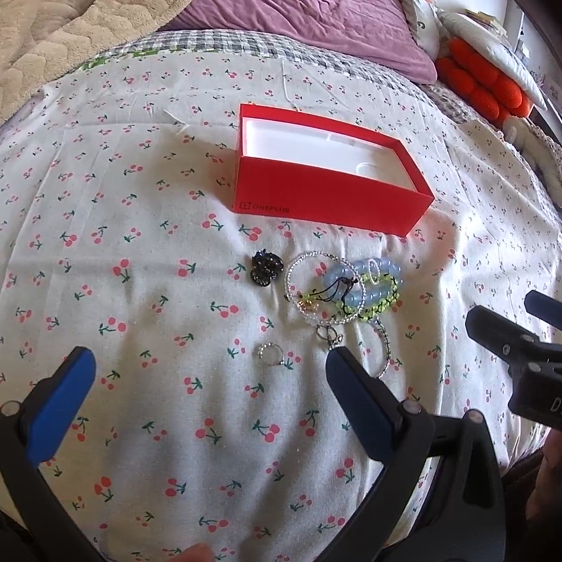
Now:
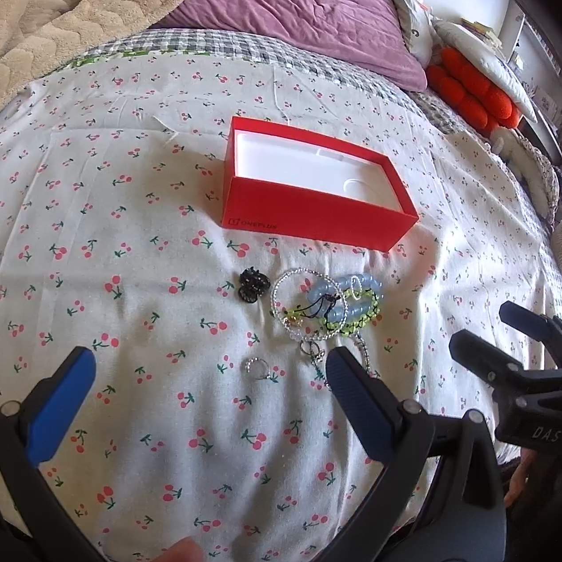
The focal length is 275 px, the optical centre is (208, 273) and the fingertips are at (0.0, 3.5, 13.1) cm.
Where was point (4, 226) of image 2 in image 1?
[17, 219]
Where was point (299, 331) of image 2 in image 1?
[315, 315]
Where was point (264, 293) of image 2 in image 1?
[277, 276]
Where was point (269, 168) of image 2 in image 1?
[279, 152]
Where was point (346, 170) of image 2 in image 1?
[358, 154]
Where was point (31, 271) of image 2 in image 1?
[41, 258]
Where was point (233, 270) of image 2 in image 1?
[244, 253]
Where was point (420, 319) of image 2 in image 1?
[442, 305]
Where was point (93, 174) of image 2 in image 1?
[105, 165]
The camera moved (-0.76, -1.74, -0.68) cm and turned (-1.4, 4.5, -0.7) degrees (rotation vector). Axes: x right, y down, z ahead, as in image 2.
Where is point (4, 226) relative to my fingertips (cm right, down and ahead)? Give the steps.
Same point in image 1: (17, 219)
Lens distortion: too large to triangulate
Estimated depth ≈ 21.6 cm
Right of the camera ≈ -20.4 cm
Down from the camera ≈ -4.6 cm
From the fingertips = (right, down, depth) - fingertips = (-20.4, -4.6, 21.6) - (0.0, 3.5, 13.1) = (-20.4, -8.1, 8.5) cm
Is that point where the fingertips would close? no
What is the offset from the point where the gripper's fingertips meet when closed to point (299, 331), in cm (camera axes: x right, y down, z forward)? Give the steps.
Same point in image 1: (315, 315)
Lens distortion: small
With the camera's turn undone = (315, 315) rotated by (1.4, -4.5, 0.7) degrees = (290, 308)
Parallax in y = 308 - 331 = -23 px
Pixels from centre = 308 - 273 = 35 px
Depth = (focal length × move down - pixels from centre × move ahead) / parallax = (275 × (-1.74) - 35 × (-0.68)) / (-23) = (-478.5 - (-23.8)) / (-23) = -454.7 / (-23) = 19.8 cm
Right of the camera ≈ 6.9 cm
Down from the camera ≈ 4.4 cm
From the fingertips = (right, down, depth) - fingertips = (6.9, 4.4, 19.8) - (0.0, 3.5, 13.1) = (6.9, 0.9, 6.7) cm
Is that point where the fingertips would close? no
